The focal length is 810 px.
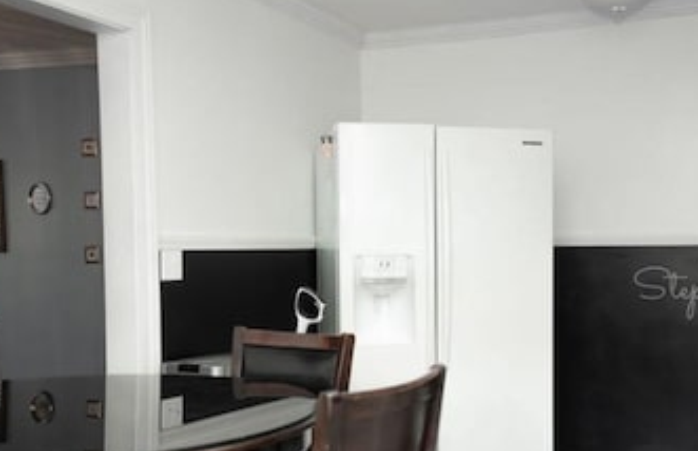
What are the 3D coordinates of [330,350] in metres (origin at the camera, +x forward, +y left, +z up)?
(2.39, 0.05, -0.37)

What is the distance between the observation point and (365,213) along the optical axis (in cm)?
335

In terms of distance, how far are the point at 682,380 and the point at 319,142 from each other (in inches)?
81.5

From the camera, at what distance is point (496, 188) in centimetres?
341

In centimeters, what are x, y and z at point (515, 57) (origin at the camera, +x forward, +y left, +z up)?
(409, -85, 85)

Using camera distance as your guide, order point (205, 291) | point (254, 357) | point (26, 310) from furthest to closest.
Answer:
1. point (26, 310)
2. point (205, 291)
3. point (254, 357)

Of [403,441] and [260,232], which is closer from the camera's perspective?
[403,441]

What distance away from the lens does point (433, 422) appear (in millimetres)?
1530

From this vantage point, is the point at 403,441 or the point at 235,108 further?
the point at 235,108

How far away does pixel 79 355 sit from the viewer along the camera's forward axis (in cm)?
481

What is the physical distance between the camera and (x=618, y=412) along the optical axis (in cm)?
377

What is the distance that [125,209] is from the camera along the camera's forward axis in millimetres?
2998

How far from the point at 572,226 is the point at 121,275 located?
7.00 feet

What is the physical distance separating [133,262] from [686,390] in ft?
8.26

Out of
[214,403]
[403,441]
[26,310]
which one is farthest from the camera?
[26,310]

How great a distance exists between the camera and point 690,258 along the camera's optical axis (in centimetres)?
362

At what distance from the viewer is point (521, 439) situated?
11.0 feet

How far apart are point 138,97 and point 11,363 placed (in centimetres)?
264

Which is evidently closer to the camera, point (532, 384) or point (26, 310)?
point (532, 384)

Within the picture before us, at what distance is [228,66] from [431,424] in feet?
7.45

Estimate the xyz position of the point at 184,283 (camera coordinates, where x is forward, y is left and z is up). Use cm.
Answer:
(316, 62, -23)

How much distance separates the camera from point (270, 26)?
373cm

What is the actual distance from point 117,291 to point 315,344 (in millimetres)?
957
